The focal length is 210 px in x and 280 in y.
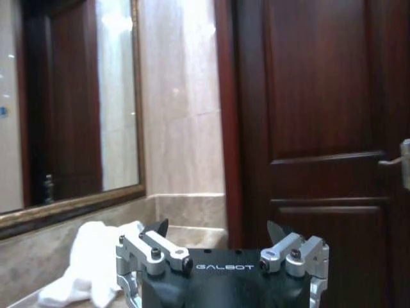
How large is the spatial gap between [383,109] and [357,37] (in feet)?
0.80

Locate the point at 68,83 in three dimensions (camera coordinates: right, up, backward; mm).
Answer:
(-983, 389, -1456)

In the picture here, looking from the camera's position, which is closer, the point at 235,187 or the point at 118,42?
the point at 235,187

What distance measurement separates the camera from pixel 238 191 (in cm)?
93.2

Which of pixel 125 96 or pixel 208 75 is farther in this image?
pixel 125 96

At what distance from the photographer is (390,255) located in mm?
824

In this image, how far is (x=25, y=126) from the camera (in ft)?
4.80

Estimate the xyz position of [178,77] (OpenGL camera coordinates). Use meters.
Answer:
(-0.150, 0.303, -1.068)

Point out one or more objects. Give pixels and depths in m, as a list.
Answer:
- towel [89, 263]: 0.540 m

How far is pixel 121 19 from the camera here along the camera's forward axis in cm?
119.9

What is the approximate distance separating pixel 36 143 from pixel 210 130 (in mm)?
1365

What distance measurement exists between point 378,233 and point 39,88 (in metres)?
2.18

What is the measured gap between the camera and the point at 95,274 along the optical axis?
52.5 centimetres

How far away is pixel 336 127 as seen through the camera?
2.913ft

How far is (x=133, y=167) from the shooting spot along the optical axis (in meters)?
1.16

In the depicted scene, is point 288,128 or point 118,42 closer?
point 288,128

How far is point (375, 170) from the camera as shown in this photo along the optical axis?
839 mm

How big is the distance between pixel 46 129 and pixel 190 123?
4.016ft
